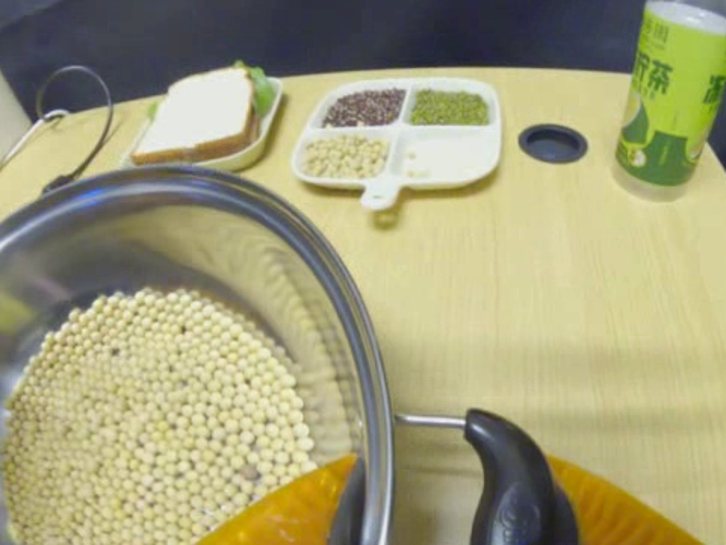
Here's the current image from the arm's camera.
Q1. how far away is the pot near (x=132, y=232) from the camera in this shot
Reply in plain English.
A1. The distance from the camera to the pot near (x=132, y=232) comes out to 22.9 cm.

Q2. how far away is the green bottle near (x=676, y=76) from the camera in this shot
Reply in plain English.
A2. The distance from the camera to the green bottle near (x=676, y=76) comes out to 22.8 cm.

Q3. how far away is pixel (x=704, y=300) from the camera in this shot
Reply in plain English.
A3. The distance from the camera to pixel (x=704, y=300) comes out to 24.5 cm.

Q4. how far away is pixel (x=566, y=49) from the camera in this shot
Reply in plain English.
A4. The distance from the camera to pixel (x=566, y=49) comes out to 54.3 cm.

